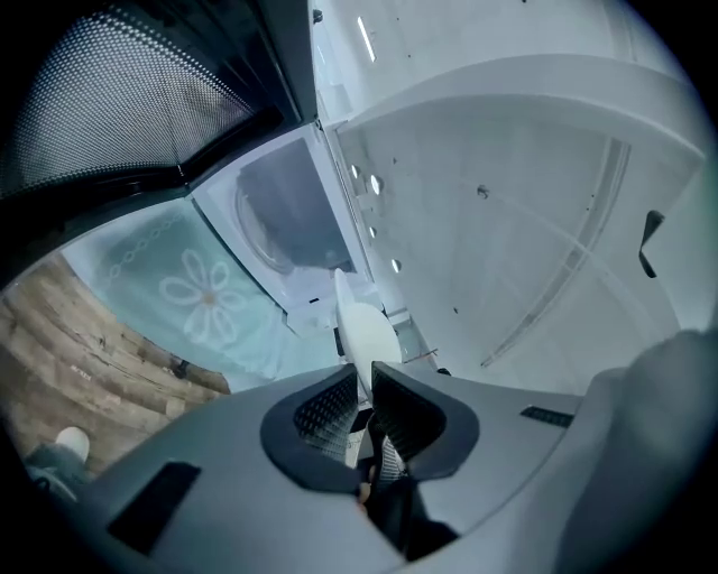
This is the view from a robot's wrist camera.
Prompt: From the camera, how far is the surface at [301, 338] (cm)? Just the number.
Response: 47.3

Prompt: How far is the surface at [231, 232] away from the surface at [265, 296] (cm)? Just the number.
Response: 17.1

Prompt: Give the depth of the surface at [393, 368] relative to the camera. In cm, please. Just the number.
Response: 9.6

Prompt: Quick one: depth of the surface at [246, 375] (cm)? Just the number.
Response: 26.0

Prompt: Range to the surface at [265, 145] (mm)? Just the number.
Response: 189

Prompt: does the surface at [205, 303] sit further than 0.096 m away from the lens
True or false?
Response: True.

